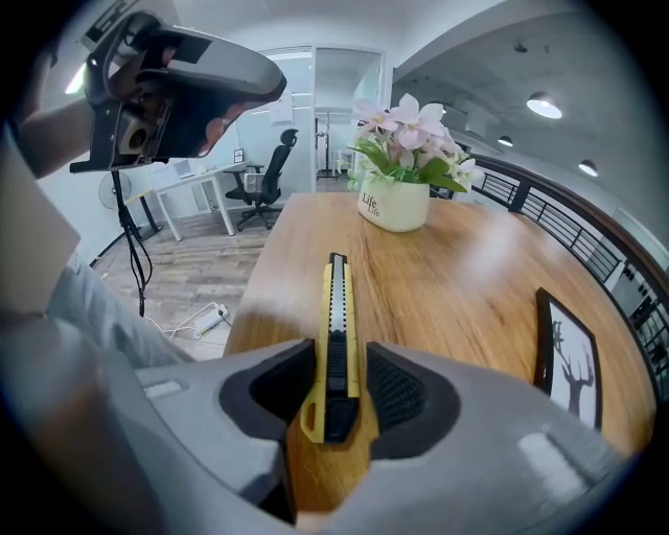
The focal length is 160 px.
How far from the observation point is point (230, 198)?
160.9 centimetres

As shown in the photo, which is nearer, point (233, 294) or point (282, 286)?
point (282, 286)

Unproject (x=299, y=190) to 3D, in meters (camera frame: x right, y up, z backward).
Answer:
(-0.618, 1.178, -2.346)

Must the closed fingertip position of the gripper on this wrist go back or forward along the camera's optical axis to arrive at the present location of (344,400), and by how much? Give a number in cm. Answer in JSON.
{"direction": "back", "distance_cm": 2.2}

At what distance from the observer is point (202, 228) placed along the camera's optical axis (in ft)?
6.098

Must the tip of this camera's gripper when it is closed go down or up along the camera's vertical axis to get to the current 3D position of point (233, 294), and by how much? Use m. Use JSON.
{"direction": "down", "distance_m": 0.172}

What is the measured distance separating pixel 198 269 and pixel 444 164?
184.9 cm

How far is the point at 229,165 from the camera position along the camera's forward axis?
1628 millimetres

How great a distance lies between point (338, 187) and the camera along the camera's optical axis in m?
3.405

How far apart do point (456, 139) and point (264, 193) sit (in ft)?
21.365

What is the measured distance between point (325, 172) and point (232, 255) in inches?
157.35

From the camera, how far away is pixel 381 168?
8.33 inches

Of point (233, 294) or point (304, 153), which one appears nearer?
point (233, 294)

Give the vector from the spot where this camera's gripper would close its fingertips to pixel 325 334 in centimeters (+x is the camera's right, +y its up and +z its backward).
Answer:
(-0.3, -0.1, -0.8)

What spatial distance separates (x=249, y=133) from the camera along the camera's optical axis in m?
1.681

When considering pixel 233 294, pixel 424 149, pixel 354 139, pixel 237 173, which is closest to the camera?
pixel 424 149

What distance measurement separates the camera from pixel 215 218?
6.834ft

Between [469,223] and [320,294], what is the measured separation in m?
0.372

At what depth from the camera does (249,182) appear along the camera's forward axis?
4.960ft

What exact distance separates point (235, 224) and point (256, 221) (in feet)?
0.981

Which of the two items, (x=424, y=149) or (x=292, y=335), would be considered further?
(x=424, y=149)

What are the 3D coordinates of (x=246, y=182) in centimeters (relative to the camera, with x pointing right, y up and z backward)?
(-102.6, 91.6, -149.7)

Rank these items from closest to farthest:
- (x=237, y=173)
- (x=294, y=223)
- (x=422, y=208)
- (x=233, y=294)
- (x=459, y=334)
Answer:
(x=459, y=334)
(x=422, y=208)
(x=294, y=223)
(x=233, y=294)
(x=237, y=173)

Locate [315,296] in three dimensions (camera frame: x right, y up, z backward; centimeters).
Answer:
(-2.2, -3.1, -14.9)

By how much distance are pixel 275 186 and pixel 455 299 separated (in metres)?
1.942

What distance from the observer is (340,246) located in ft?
0.696

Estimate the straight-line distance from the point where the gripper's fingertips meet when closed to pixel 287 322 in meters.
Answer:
0.041
